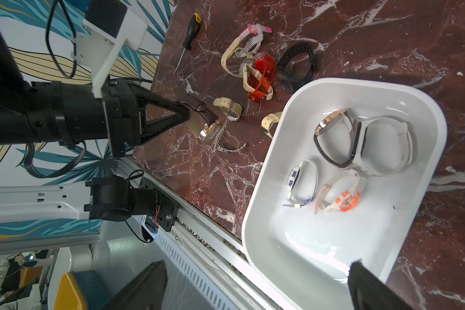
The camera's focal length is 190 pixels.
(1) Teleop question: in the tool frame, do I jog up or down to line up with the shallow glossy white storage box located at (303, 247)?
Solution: Down
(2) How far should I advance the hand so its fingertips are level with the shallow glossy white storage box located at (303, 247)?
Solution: 133 millimetres
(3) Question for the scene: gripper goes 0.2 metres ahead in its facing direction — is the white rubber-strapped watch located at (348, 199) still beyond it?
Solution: No
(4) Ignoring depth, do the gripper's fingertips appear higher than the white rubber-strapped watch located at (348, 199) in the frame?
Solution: No
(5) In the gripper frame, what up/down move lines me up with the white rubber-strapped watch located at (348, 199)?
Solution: Down 47 millimetres
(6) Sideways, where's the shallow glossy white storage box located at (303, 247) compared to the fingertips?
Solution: Right 72 millimetres
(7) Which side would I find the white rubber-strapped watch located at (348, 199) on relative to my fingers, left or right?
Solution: Right
